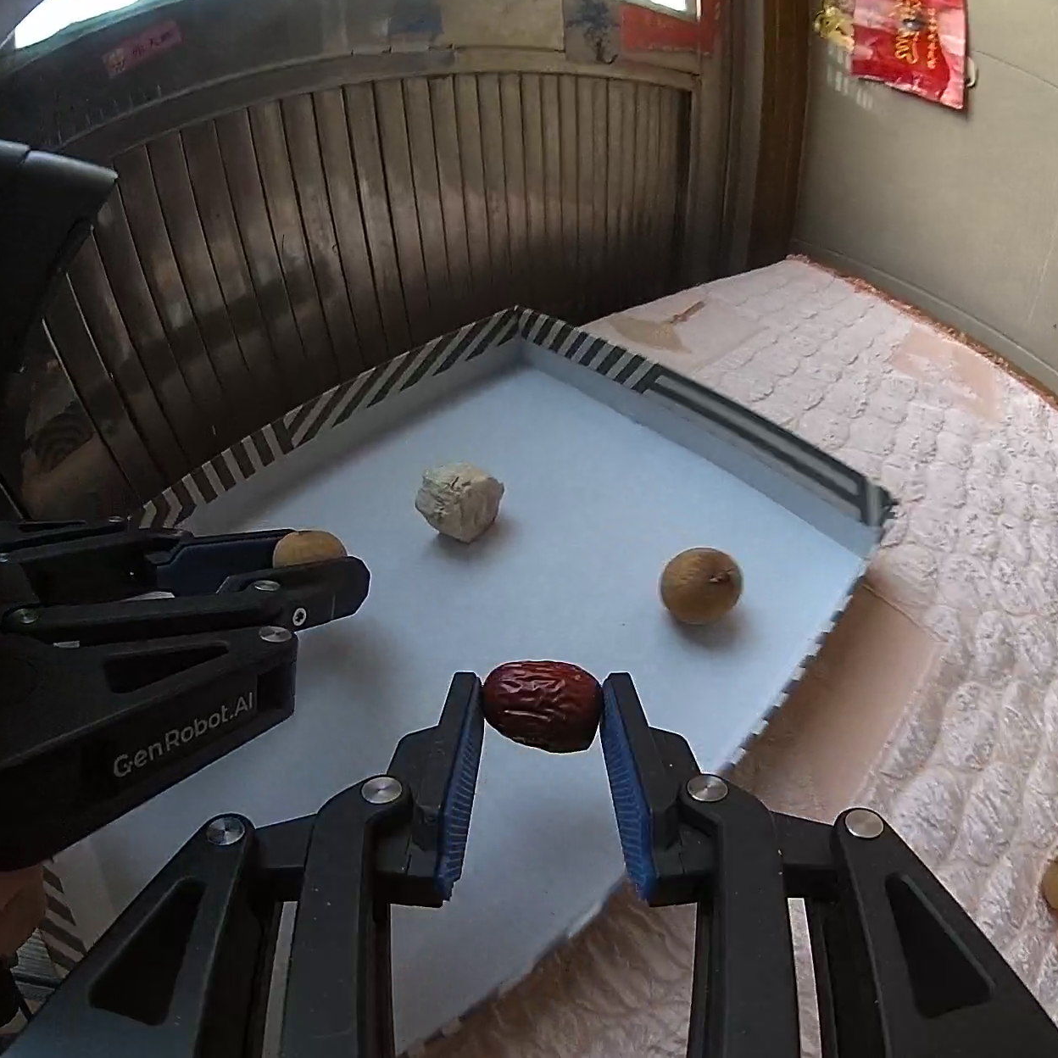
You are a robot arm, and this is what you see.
Prompt: Is the width of the pale chunk over 2cm? Return a boolean.
Response: True

Prompt: Answer farther or closer: relative to the camera, which way must the pale chunk move to reach the wrinkled red date?
Response: closer

Prompt: Using the wrinkled red date as the anchor, which vertical direction in the image is the pale chunk? Answer up or down.
Response: up

